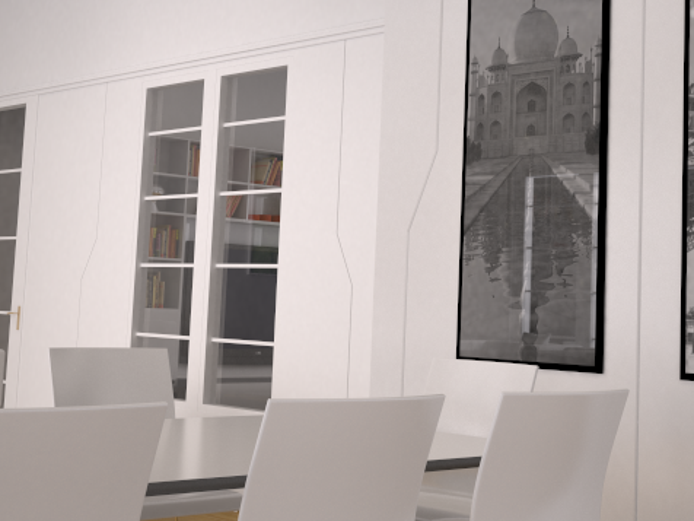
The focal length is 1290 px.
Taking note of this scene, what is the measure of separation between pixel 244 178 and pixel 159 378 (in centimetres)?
266

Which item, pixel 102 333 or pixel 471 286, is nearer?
pixel 471 286

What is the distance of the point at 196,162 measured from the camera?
7.56m

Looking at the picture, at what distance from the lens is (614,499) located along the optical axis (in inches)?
197

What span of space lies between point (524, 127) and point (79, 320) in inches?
154

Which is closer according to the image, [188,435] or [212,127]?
[188,435]

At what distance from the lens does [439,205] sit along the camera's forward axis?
18.9ft

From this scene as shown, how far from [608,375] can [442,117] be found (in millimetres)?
1447

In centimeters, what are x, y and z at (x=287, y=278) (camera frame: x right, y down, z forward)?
(-31, 9, 680)

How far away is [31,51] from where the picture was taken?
29.7ft

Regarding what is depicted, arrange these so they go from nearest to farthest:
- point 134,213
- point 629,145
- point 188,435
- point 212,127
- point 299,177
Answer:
point 188,435, point 629,145, point 299,177, point 212,127, point 134,213

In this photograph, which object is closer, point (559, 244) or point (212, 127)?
point (559, 244)

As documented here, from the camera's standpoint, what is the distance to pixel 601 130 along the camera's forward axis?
5108 millimetres

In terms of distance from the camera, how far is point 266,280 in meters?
7.01

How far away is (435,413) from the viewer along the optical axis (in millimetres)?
2764

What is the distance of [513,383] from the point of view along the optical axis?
14.1ft

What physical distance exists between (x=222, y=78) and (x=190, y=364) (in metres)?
1.63

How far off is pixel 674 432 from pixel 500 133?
4.84 feet

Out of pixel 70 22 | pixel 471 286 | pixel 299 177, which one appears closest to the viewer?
pixel 471 286

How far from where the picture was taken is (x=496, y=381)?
4363 mm

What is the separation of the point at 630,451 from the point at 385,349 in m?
1.41

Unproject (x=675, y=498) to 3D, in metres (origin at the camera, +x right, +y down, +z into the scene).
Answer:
(1.21, 0.87, 4.79)

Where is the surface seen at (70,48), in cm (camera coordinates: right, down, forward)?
(-184, -141, 863)
